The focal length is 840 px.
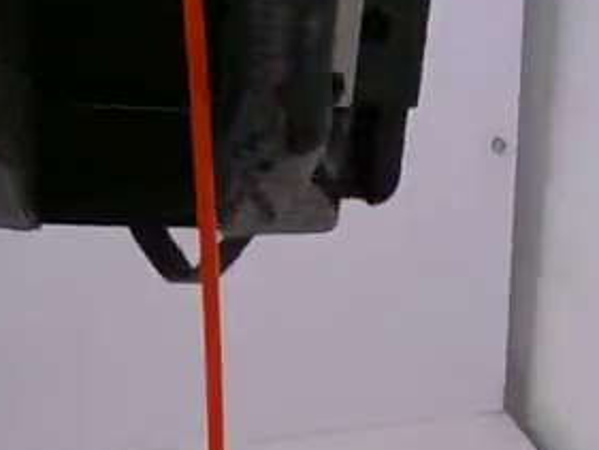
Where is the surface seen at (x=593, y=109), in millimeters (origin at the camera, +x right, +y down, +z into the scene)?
(251, -97, 754)

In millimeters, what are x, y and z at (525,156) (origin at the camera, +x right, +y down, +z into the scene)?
(227, -68, 884)

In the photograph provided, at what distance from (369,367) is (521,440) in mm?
176

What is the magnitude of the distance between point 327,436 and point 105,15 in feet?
2.669

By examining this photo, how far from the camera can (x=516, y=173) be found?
90.2cm

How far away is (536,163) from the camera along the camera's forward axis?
0.865m

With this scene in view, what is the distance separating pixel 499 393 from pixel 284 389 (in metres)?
0.241

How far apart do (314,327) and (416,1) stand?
718mm

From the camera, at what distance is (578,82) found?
77.4 centimetres

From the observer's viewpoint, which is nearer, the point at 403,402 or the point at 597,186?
the point at 597,186

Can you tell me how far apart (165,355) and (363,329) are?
207 millimetres

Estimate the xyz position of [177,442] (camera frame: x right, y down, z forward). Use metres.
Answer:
(-0.130, 0.231, 0.869)

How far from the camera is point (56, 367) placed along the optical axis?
82.2 cm

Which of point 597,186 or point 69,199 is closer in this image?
point 69,199

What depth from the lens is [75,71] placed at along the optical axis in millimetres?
135

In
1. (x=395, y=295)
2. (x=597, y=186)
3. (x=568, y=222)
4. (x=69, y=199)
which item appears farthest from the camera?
(x=395, y=295)

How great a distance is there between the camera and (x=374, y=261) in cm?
85.4

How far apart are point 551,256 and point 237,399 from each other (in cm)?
34.7

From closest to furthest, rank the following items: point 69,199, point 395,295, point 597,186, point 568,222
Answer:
point 69,199 → point 597,186 → point 568,222 → point 395,295

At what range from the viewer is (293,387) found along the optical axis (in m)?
0.878

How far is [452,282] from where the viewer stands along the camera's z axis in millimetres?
880

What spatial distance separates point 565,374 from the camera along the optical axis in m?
0.835

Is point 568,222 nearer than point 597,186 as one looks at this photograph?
No
